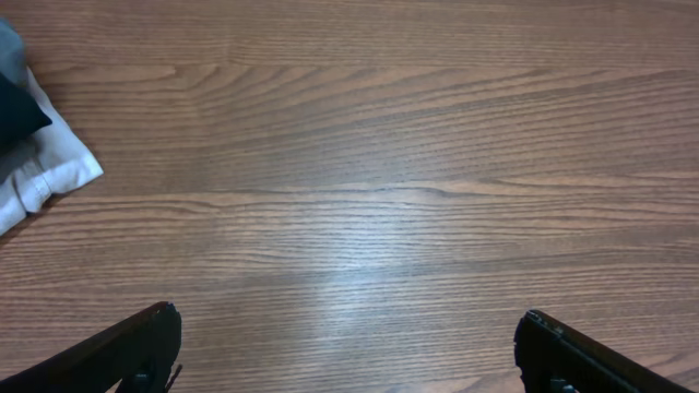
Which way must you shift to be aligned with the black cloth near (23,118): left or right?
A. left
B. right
A
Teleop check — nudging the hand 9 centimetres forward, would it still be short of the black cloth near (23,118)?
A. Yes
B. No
A
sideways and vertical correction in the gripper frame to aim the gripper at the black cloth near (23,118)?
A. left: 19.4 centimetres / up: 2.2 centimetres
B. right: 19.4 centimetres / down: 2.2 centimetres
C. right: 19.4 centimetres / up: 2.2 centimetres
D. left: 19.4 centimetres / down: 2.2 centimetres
A
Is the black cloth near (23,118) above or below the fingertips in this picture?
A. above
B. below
A
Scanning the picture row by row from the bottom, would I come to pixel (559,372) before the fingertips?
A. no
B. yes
B
